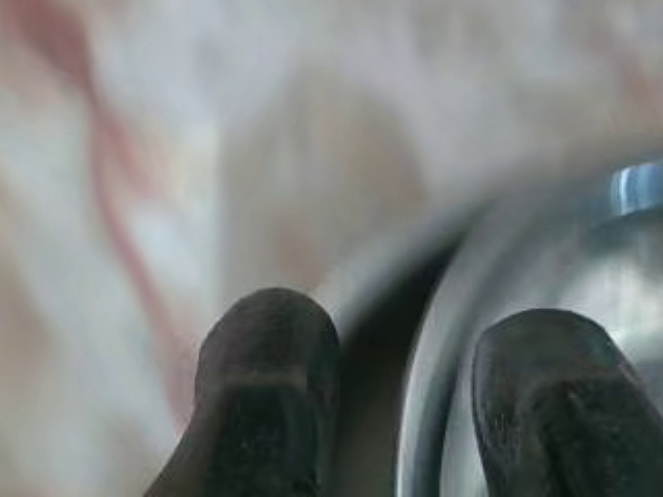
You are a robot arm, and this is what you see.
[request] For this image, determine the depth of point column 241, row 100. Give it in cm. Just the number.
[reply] 18.5
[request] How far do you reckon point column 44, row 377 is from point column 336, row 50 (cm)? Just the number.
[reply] 10.3
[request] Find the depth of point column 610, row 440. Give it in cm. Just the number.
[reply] 6.8
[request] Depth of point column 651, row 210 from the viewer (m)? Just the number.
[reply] 0.149
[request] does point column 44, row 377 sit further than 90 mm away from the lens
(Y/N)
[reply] Y
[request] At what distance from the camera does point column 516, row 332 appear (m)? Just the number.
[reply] 0.094
